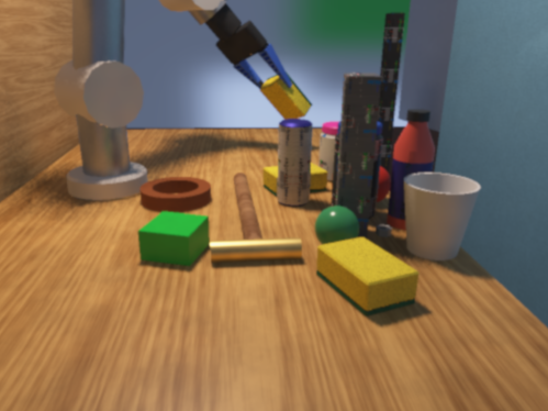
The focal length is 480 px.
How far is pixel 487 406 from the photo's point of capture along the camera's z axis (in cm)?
36.5

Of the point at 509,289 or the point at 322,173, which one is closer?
the point at 322,173

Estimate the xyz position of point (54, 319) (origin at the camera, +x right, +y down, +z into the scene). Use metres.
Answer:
(-0.215, 0.111, 0.459)

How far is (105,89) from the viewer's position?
73.4 cm

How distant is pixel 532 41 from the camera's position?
1.010 m

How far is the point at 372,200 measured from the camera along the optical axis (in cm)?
70.8

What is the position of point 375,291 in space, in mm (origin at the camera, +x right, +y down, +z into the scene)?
(98, 84, 469)

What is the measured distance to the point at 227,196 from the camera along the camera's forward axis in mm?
817

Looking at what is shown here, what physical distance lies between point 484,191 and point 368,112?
2.403 ft

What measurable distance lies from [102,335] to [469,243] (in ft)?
3.549

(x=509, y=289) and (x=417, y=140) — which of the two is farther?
(x=509, y=289)

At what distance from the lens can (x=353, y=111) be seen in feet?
1.958

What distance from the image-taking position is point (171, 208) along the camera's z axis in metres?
0.736

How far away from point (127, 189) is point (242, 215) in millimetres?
236

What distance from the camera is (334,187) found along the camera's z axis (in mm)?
716

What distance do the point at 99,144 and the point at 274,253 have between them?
1.256 ft
